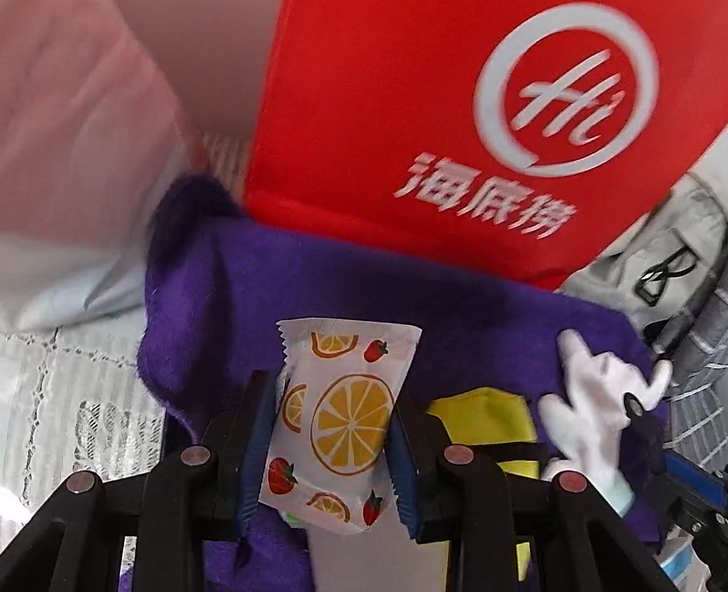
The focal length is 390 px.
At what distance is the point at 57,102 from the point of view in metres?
0.073

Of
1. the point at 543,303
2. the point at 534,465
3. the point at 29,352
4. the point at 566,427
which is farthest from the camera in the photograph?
the point at 543,303

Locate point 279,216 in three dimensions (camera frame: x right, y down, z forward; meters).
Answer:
(-0.041, -0.039, 0.186)

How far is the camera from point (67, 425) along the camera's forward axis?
13.5cm

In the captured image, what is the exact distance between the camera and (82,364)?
0.495 feet

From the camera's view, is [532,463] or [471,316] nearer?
[532,463]

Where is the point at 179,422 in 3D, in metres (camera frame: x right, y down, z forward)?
(-0.069, 0.049, 0.131)

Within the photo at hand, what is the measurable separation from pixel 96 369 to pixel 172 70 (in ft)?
0.615

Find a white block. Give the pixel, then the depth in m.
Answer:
(376, 590), 0.115 m

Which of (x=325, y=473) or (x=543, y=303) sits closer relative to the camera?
(x=325, y=473)

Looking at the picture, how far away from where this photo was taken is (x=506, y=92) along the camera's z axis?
0.123 m

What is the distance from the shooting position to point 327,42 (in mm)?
108

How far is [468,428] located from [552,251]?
0.378 ft

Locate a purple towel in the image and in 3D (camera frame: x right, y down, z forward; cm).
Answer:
(332, 281), at (-1.6, -0.7, 19.8)

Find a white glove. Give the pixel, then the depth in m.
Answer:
(593, 414), 0.213 m

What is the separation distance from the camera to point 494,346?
0.810ft

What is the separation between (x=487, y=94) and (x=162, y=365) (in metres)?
0.162

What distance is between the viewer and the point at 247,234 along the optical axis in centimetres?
17.9

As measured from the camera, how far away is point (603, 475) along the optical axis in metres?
0.196

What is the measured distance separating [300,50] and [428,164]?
7.2 cm
